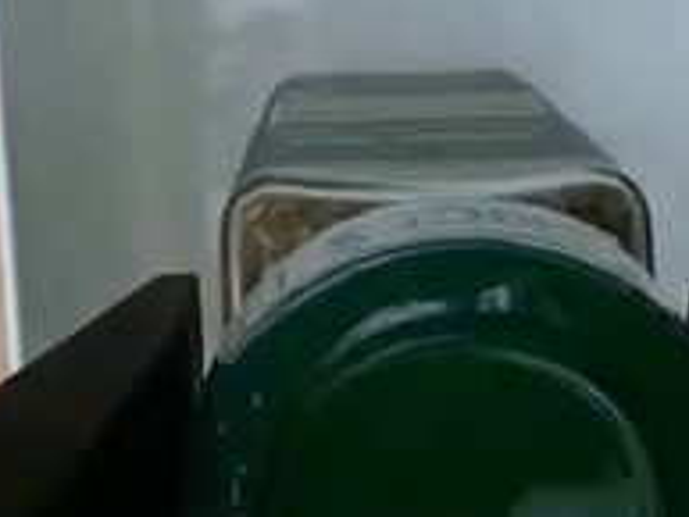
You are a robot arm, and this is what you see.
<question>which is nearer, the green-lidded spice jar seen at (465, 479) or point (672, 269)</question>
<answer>The green-lidded spice jar seen at (465, 479) is nearer.</answer>
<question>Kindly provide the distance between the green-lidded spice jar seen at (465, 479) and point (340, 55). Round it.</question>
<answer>roughly 14 centimetres</answer>
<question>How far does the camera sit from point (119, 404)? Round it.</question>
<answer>It's roughly 8 centimetres from the lens.</answer>
